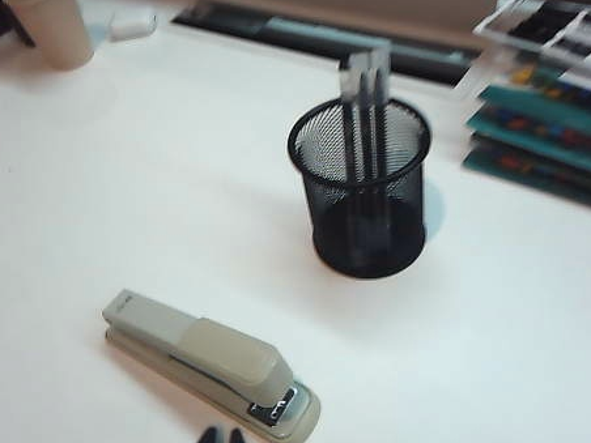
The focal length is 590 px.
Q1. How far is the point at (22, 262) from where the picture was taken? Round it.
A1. 49 cm

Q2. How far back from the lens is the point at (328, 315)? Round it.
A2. 41 cm

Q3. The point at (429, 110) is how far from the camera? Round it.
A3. 54 cm

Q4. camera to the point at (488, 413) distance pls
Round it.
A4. 34 cm

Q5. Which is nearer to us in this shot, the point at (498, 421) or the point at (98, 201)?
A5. the point at (498, 421)

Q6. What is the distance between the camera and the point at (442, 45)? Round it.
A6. 60 cm

